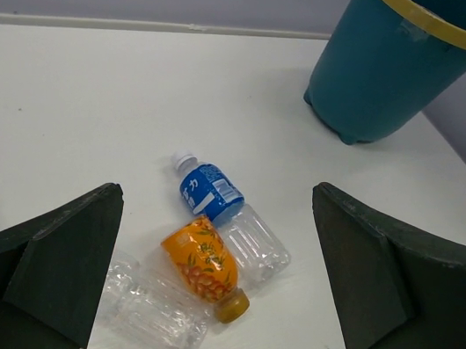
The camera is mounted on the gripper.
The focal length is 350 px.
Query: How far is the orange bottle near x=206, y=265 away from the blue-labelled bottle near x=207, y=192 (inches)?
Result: Approx. 3.7 in
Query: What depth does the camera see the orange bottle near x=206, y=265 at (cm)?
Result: Approx. 37.1 cm
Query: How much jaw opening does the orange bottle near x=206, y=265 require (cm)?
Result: Approx. 6.0 cm
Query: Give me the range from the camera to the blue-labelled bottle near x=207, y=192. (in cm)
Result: Approx. 43.4 cm
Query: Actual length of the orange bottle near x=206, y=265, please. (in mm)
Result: Approx. 114 mm
